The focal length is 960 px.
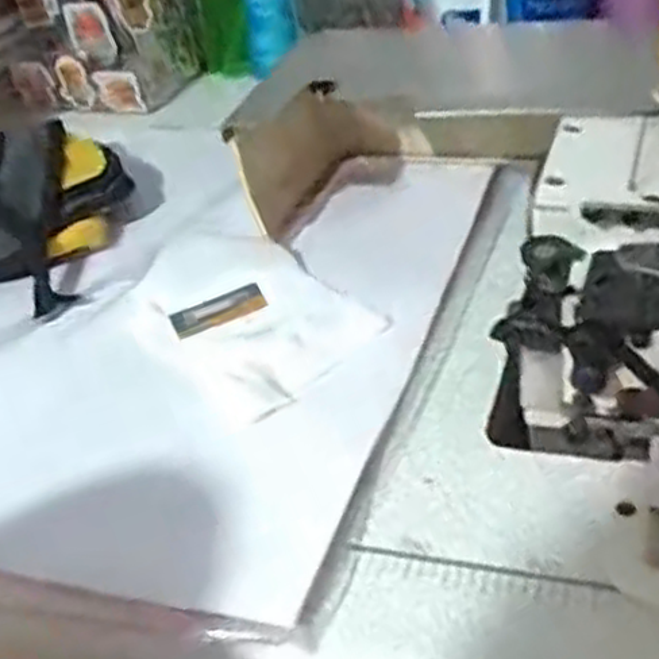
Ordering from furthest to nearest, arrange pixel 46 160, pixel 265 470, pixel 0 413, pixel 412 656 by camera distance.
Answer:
pixel 46 160 → pixel 0 413 → pixel 265 470 → pixel 412 656

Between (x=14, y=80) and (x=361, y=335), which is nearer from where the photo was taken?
(x=361, y=335)

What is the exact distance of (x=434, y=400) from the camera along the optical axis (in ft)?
1.429

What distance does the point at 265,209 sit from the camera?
1.849ft

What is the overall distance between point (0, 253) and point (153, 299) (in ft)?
0.343

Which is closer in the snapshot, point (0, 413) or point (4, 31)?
point (0, 413)

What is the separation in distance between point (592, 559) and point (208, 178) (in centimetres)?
37.0

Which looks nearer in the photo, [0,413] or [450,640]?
[450,640]

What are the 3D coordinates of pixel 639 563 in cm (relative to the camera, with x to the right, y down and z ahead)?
(11.4, 8.6, 34.6)

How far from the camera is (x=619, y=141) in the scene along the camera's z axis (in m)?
0.393

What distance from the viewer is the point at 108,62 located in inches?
28.58

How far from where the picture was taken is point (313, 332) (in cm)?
48.5

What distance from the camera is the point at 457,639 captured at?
34.2cm

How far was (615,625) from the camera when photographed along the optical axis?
33.0cm

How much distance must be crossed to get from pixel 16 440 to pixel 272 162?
19.7 cm

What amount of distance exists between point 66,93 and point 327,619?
0.515 m

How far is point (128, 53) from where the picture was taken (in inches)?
28.29

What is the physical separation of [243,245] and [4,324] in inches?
5.38

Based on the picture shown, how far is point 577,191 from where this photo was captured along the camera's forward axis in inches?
14.93

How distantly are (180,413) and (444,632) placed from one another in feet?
0.540

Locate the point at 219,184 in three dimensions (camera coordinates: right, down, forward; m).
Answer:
(-0.070, -0.092, 0.615)

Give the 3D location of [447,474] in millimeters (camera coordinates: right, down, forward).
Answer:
(50, 61, 401)

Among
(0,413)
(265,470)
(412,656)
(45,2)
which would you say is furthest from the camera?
(45,2)
